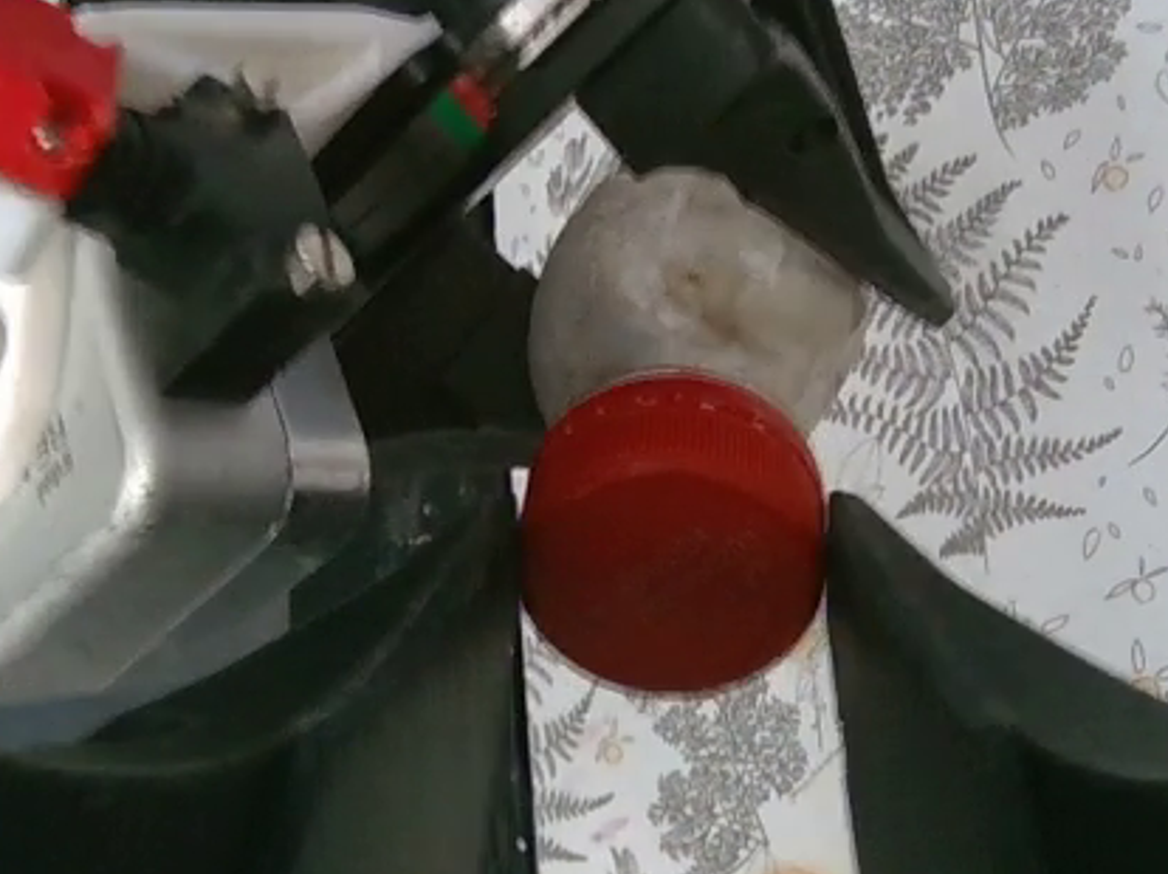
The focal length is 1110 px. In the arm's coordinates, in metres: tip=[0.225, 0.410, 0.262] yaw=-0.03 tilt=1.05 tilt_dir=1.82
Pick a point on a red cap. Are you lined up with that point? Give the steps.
Red cap: at (675, 491)
Going straight down, the gripper lands at: (670, 518)
Offset right in the image ~ 0.011 m
Offset up in the image ~ 0.003 m
Image right, in the arm's axes = (cos(yaw), sin(yaw)) = (cos(-0.03), sin(-0.03)) = (1.000, -0.030)
Image up, in the arm's axes = (-sin(yaw), cos(yaw)) = (0.030, 1.000)
Move = offset right * image right + offset up * image up = 0.011 * (1.000, -0.030) + 0.003 * (0.030, 1.000) = (0.011, 0.003) m
Target = tip + move = (0.225, 0.410) + (0.011, 0.003) = (0.236, 0.413) m
Length of the move = sqrt(0.011**2 + 0.003**2) = 0.011 m
Lined up (within 0.02 m)? 0.011 < 0.02, so yes
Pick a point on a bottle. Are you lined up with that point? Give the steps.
Bottle: at (695, 336)
Going straight down, the gripper lands at: (670, 518)
Offset right in the image ~ -0.007 m (measured in the arm's xy plane; from this camera angle, the point appears right of the landing spot)
Offset up in the image ~ 0.028 m
Image right, in the arm's axes = (cos(yaw), sin(yaw)) = (cos(-0.03), sin(-0.03)) = (1.000, -0.030)
Image up, in the arm's axes = (-sin(yaw), cos(yaw)) = (0.030, 1.000)
Move = offset right * image right + offset up * image up = -0.007 * (1.000, -0.030) + 0.028 * (0.030, 1.000) = (-0.006, 0.028) m
Target = tip + move = (0.225, 0.410) + (-0.006, 0.028) = (0.219, 0.438) m
Length of the move = sqrt((-0.006)**2 + 0.028**2) = 0.029 m
Lined up (within 0.02 m)? 0.029 >= 0.02, so no
